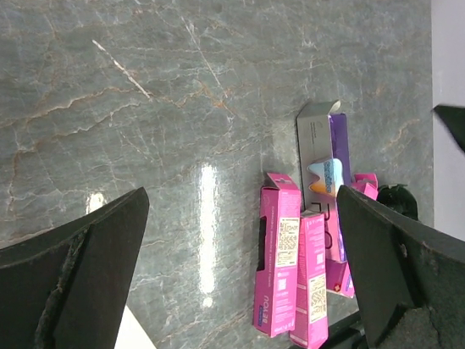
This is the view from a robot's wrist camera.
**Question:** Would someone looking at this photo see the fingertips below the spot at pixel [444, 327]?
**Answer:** No

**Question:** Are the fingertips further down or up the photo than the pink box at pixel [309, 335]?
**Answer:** Up

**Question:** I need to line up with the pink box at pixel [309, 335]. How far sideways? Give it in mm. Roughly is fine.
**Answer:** Right: 79 mm

